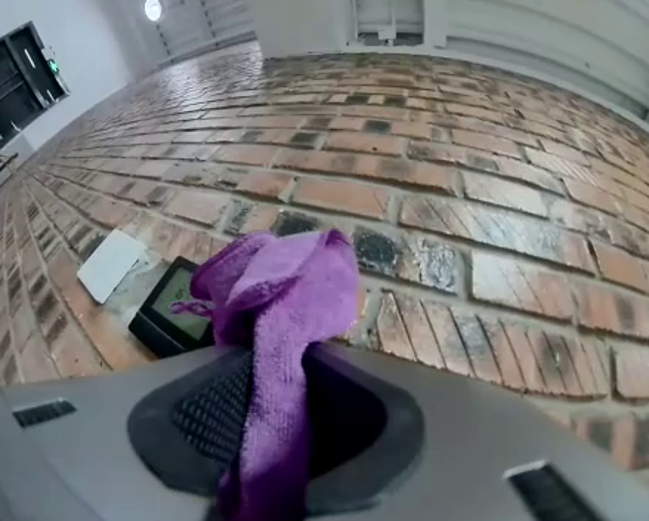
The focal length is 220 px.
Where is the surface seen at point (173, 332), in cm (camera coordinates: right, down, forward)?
(-12.1, 6.4, 15.6)

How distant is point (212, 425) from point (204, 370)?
0.075ft

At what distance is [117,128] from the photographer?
0.603 metres

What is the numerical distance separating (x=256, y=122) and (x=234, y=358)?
1.478 feet

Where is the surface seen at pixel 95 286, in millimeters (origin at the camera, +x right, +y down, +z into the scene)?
(-274, 43, 187)

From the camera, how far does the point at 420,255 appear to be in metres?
0.199

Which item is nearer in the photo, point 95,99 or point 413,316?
point 413,316

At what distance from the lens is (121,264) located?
20.5 centimetres

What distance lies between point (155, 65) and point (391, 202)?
22.408 feet

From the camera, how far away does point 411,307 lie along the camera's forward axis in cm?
17.5

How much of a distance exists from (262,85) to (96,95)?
5.807m

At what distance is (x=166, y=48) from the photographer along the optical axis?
2.990 metres

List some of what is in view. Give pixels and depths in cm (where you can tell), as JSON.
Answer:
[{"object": "purple cloth", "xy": [283, 314], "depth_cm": 9.6}, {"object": "brick wall", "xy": [572, 253]}, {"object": "control panel", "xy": [175, 308]}]

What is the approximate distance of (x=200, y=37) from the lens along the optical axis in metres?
2.831

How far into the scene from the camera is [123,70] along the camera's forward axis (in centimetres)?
264.0

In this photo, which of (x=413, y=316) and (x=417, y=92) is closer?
(x=413, y=316)

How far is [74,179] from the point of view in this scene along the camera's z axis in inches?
15.31

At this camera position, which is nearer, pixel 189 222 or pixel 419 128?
pixel 189 222
